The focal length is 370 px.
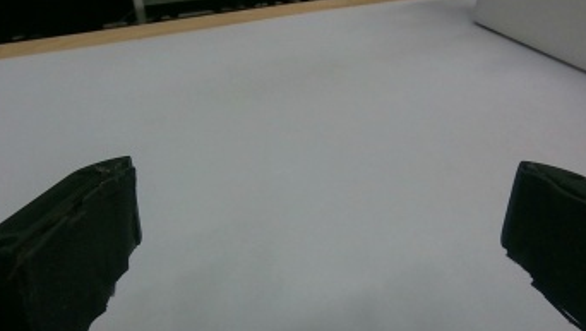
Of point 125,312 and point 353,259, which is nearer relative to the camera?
point 125,312

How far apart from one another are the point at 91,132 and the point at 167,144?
2.28 inches

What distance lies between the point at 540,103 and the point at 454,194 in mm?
163

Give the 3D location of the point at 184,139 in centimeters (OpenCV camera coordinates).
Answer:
(-7.7, -1.8, 26.2)

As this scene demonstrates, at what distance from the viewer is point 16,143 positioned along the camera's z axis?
251mm

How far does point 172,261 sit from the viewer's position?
0.186m

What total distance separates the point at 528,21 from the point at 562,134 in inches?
7.16

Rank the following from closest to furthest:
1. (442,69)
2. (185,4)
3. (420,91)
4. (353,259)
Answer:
(353,259), (420,91), (442,69), (185,4)

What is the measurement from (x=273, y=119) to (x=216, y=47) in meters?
0.146

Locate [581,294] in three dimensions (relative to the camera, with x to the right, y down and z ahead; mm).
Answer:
(57, 25, 74)

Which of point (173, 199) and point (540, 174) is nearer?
point (540, 174)

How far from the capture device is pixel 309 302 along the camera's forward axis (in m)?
0.173

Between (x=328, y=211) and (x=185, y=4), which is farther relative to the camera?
(x=185, y=4)

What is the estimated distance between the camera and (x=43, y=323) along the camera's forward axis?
5.7cm

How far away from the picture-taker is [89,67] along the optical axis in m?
0.339

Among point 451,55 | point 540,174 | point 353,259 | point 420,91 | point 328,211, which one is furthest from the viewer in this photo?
point 451,55

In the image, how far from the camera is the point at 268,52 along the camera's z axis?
0.380 meters

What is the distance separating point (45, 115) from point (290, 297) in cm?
23.5

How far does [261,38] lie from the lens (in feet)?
1.338

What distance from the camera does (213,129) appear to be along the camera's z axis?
0.896 ft

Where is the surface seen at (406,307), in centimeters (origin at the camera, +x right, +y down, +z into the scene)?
(5.3, 6.6, 17.4)

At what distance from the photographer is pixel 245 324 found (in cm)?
16.4

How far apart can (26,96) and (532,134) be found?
1.316 ft
